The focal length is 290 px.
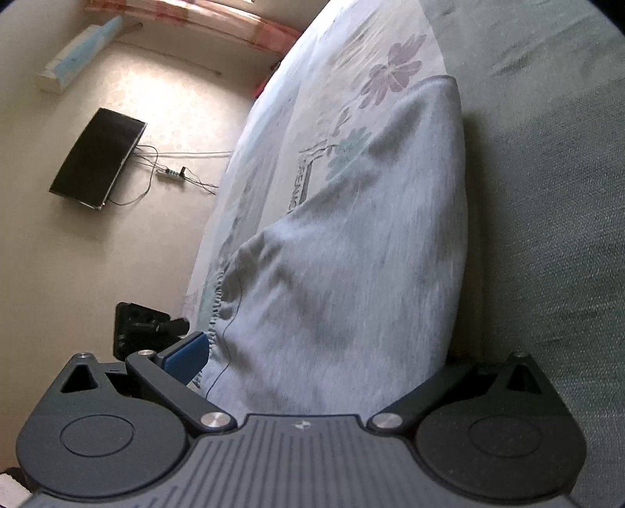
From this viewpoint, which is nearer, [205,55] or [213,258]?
[213,258]

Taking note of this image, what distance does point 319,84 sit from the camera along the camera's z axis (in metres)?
0.423

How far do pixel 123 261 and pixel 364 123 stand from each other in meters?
1.704

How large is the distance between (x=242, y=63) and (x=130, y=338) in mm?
2670

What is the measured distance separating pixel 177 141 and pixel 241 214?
1.651 m

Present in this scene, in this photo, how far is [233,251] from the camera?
56.1 centimetres

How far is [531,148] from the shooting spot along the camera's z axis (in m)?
0.096

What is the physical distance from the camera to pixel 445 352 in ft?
0.323

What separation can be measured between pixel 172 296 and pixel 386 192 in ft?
5.552

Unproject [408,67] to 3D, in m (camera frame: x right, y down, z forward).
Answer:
(0.096, -0.189, 0.210)

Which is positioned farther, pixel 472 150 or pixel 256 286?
pixel 256 286

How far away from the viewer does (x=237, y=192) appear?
2.389 feet

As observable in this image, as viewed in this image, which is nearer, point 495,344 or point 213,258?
point 495,344

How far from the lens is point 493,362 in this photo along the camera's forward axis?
9.4 centimetres

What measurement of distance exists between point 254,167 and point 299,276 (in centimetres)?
52.6

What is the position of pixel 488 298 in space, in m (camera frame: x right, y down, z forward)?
(0.078, 0.012, 0.105)

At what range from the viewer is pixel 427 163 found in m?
0.130

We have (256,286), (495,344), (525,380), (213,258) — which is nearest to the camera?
(525,380)

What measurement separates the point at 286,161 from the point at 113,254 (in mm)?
1548

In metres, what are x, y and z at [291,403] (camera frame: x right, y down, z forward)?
(-0.008, 0.081, 0.163)

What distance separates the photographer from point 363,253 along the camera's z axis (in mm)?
161

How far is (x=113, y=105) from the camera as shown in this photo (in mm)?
1587

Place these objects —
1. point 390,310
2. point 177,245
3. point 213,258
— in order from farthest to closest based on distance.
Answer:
point 177,245 → point 213,258 → point 390,310
